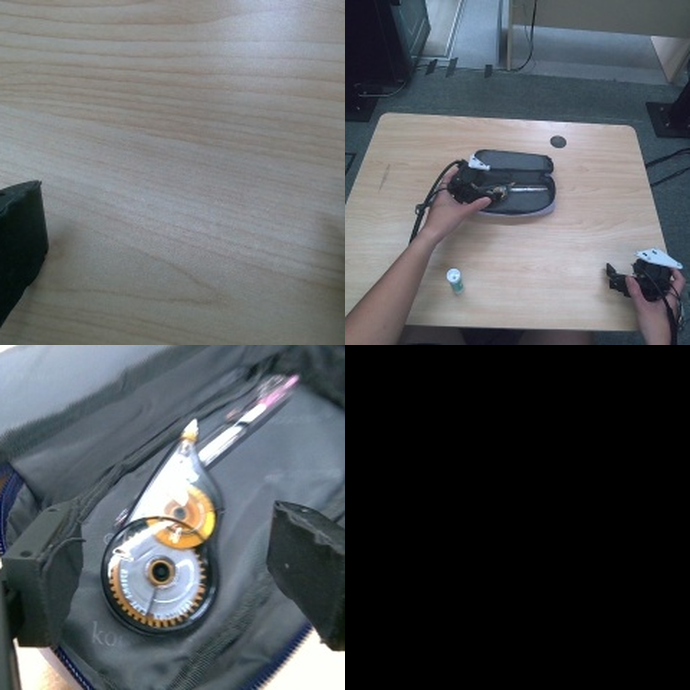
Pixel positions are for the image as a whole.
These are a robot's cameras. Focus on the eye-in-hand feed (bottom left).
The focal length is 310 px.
Please report the distance between the lens and the slim pen seen at (253,413). Measure in inches. Answer: 7.7
Depth-wise, which is further back, the correction tape dispenser seen at (161,561) or the spot at (233,545)? Answer: spot at (233,545)
Is the spot at (39,561) less than 2 inches away from where the picture was taken? Yes or no? Answer: No.
What's the z-distance of the spot at (243,523) from the camera (inches)? Answer: 6.3
